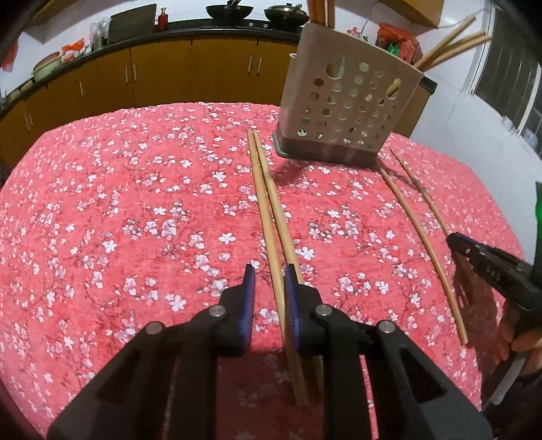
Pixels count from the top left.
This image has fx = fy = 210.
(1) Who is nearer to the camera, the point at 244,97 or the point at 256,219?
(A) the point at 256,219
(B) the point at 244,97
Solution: (A) the point at 256,219
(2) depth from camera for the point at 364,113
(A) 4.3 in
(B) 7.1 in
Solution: (B) 7.1 in
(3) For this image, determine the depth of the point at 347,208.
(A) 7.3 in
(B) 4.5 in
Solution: (A) 7.3 in
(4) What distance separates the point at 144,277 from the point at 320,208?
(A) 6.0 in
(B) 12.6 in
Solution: (A) 6.0 in
